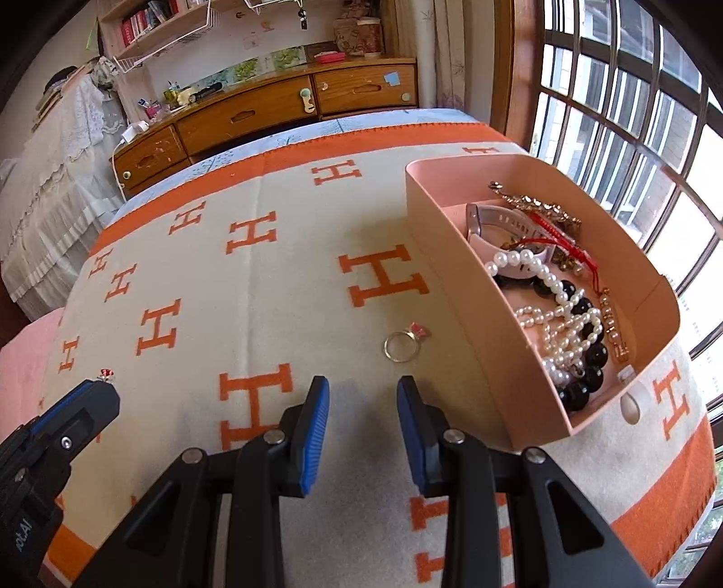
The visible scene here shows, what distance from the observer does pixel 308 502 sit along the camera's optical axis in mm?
103

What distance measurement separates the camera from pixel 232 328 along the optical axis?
0.530ft

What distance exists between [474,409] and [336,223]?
16.2 cm

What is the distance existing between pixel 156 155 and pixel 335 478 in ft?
3.724

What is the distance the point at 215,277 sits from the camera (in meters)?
0.190

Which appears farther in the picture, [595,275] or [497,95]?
[497,95]

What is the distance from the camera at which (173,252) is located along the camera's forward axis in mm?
221

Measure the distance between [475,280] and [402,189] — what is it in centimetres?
14.5

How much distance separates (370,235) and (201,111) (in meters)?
0.921

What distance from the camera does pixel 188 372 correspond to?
0.482 ft

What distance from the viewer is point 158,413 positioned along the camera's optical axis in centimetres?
13.3

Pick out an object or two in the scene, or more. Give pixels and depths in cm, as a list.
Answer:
- cream blanket (280, 289): 17.4 cm
- pink box (457, 271): 13.2 cm

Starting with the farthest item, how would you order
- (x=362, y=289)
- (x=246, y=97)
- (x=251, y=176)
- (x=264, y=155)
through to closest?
(x=246, y=97) > (x=264, y=155) > (x=251, y=176) > (x=362, y=289)

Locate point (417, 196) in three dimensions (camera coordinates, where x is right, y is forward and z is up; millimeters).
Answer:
(33, 154, 69)

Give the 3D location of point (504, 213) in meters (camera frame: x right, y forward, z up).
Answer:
(0.102, 0.171, 0.070)

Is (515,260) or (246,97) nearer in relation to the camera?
(515,260)

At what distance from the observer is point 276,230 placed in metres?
0.211

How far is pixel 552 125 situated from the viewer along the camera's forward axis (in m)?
0.537
